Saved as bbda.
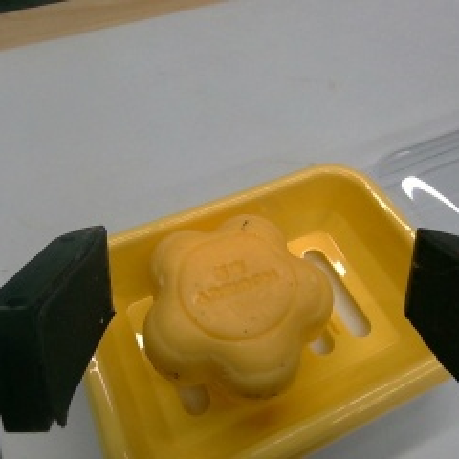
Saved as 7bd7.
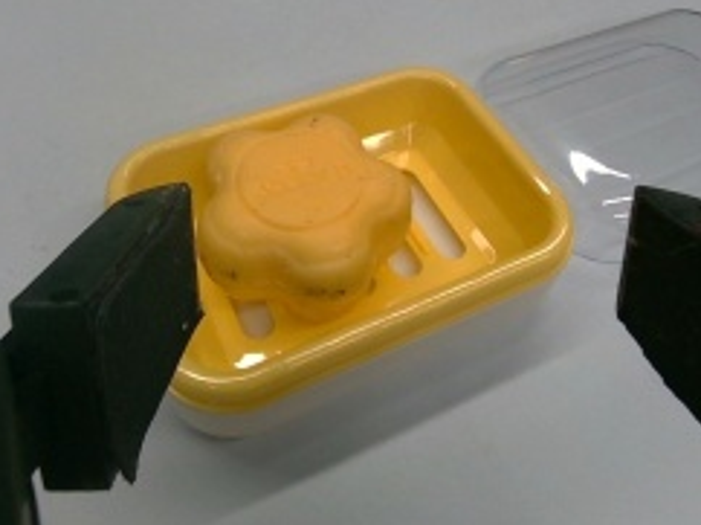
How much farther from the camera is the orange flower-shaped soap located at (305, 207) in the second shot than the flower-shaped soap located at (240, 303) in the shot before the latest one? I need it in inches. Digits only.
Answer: 1.8
